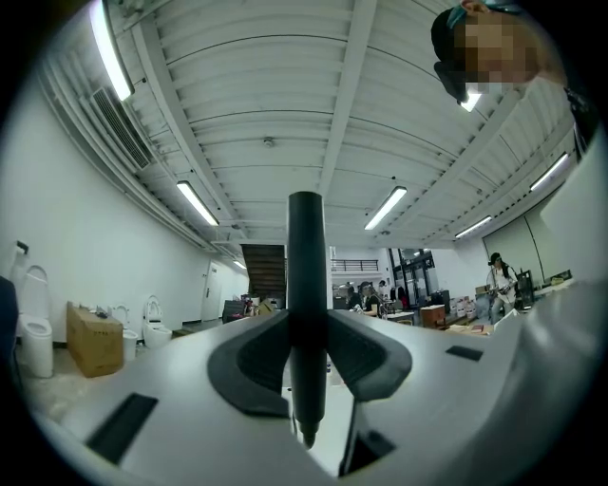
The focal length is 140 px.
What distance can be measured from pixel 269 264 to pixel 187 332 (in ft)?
9.537

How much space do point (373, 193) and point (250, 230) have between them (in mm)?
2841

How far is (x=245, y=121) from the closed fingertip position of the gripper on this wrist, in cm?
179.6

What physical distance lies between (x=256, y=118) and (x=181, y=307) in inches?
165.89

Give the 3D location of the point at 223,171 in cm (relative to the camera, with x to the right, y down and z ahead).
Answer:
(-114.1, -101.5, 176.7)

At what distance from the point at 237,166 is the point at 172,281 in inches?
117.92

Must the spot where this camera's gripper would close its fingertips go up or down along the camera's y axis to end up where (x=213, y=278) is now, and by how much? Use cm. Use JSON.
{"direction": "down", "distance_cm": 121.2}

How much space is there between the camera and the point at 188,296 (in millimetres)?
3083

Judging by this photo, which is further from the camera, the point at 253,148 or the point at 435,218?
the point at 435,218

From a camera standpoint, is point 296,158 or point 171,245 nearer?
point 296,158

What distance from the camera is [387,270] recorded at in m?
6.753

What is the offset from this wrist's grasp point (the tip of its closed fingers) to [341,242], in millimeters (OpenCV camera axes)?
(997, -41, 3595)

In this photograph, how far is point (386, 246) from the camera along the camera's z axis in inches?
150.19

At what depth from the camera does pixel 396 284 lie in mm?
6748

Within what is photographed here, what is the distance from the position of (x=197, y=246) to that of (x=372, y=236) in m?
4.946

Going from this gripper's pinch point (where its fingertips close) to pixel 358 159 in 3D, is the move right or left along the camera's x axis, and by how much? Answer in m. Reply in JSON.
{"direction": "right", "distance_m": 0.697}

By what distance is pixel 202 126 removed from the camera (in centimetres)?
112.3

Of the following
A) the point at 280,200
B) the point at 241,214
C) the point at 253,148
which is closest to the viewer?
the point at 253,148

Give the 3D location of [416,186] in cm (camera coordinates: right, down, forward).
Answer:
(186.2, -91.9, 190.6)

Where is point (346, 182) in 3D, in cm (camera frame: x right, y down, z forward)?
(64.0, -89.3, 200.5)

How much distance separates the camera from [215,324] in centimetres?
378.4

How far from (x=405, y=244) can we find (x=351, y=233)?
190.6 centimetres

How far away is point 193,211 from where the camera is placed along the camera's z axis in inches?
101.72

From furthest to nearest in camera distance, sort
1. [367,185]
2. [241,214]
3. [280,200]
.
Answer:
[241,214]
[280,200]
[367,185]

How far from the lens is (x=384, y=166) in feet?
5.460

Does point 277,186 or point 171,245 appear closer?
point 277,186

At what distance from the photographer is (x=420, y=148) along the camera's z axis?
1.300 metres
